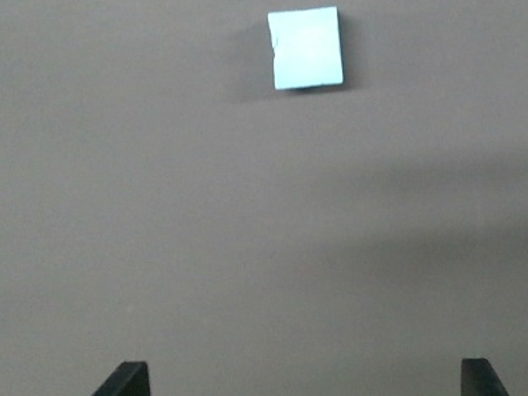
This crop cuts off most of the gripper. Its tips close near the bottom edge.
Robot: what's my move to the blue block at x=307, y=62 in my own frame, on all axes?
1.9 cm to the left; 14.8 cm up; 30.6 cm forward
